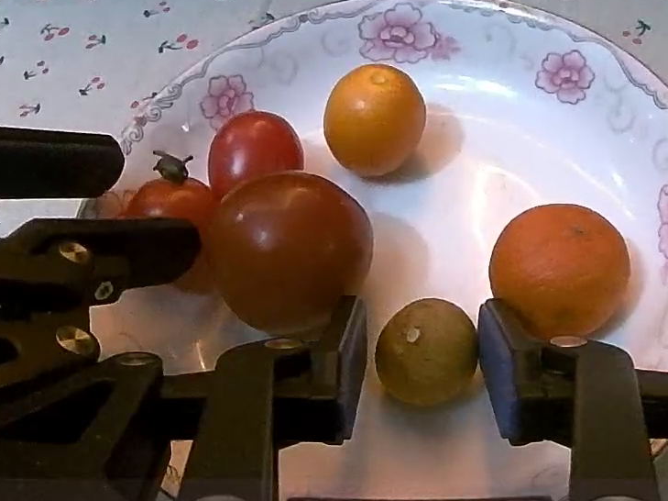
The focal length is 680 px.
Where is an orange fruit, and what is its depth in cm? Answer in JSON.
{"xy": [558, 262], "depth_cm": 15.7}
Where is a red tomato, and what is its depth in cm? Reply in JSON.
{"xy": [253, 142], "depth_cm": 19.1}
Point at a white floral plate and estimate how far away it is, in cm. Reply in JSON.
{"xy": [538, 109], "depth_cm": 21.7}
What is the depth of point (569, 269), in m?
0.156
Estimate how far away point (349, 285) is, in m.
0.163
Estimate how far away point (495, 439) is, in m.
0.153
